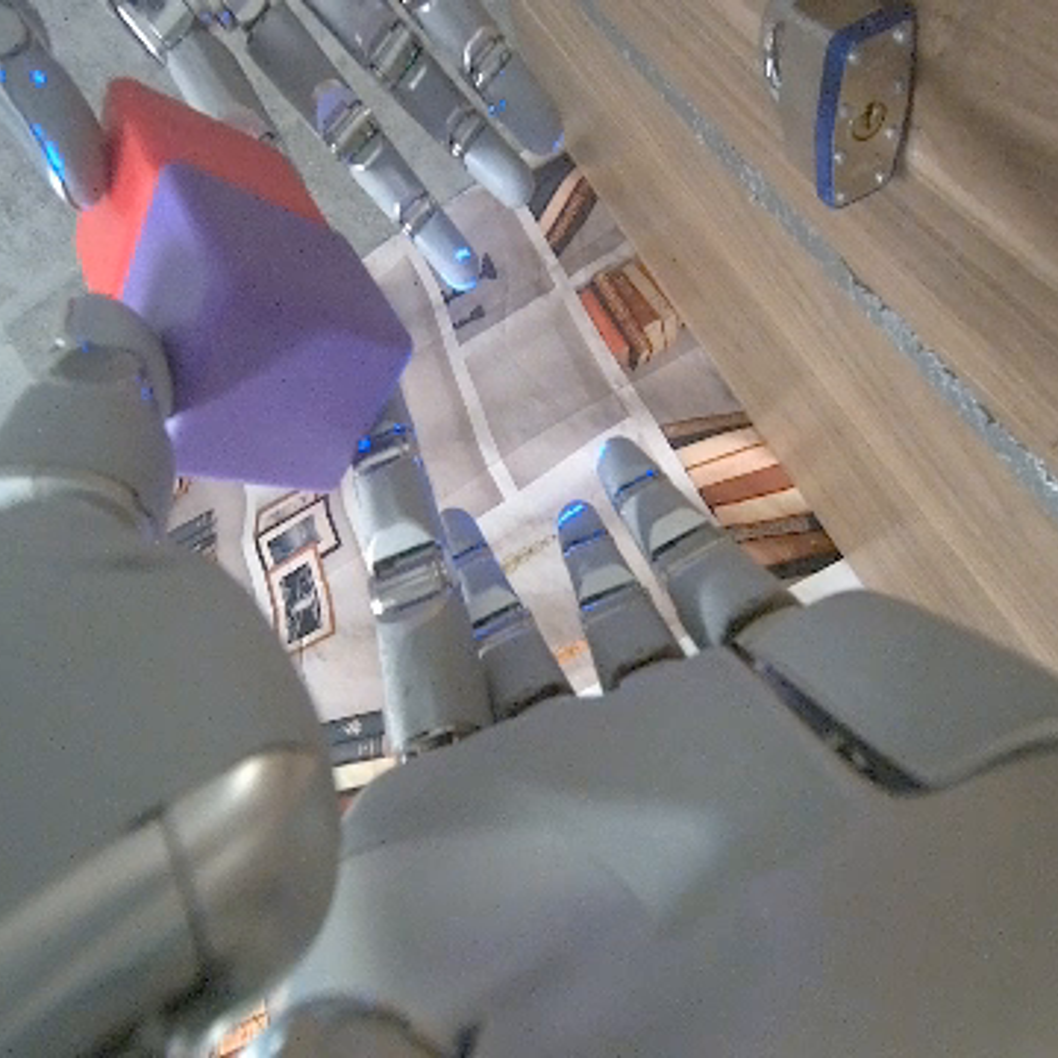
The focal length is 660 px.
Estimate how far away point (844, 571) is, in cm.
51.0
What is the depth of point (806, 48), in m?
0.215
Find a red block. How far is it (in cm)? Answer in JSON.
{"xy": [160, 130], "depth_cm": 13.9}
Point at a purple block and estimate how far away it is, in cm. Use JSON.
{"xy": [257, 295], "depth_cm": 11.1}
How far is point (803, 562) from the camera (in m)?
0.527
